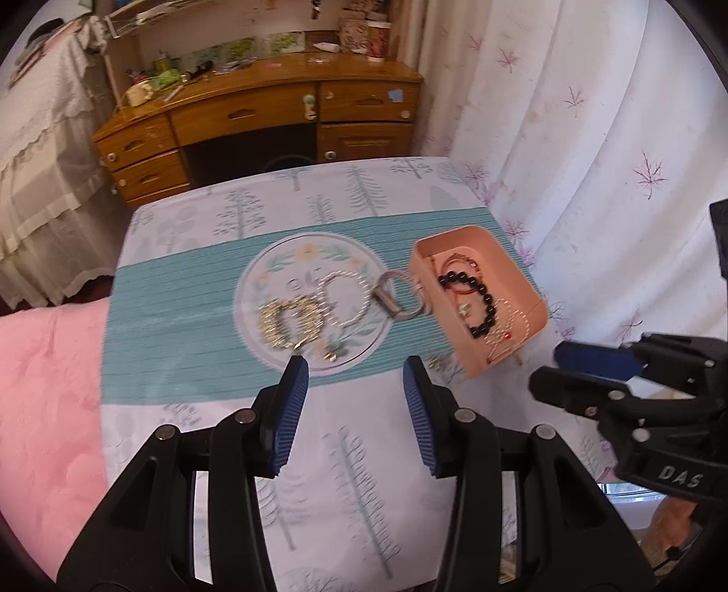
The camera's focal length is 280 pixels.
Q: Need depth of the spot at (294,390) from the camera.
A: 97 mm.
Q: Quick one: depth of the spot at (372,123)?
A: 852 mm.
Q: Which is further into the scene, the spot at (149,129) or the spot at (284,56)?
A: The spot at (284,56).
Q: Would you say the spot at (335,109) lies more than 2000 mm from where the camera is?
A: No.
Q: Which is nearer to us in this shot, the spot at (213,206) or the spot at (348,124)?
A: The spot at (213,206).
